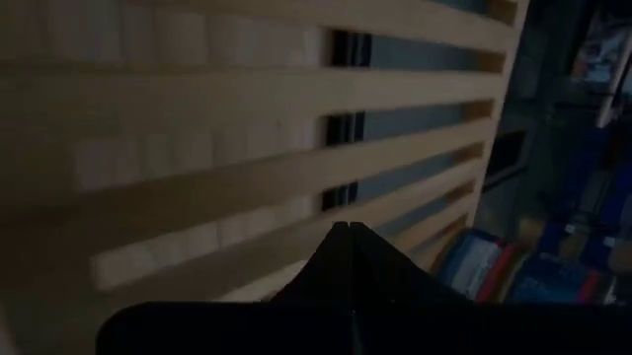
- Guess how far the spot at pixel (27, 248) is from the lens.
- About 6.7 cm from the camera.
- Is the spot at pixel (322, 245) more than 10 cm from where the picture was taken? Reply YES or NO.
- NO.
- Compute the depth of the spot at pixel (219, 83) in camera coordinates.
- It's 8.4 cm away.
- what is distance of the spot at pixel (73, 283) to the camera
- Depth: 7.4 cm.
- Find the real distance, not the image one, between the spot at pixel (322, 245) and the spot at pixel (554, 53).
- Somewhere around 316.3 cm.
- From the viewpoint of this shot, is the spot at pixel (554, 53) under 100 cm away? Reply YES or NO.
- NO.
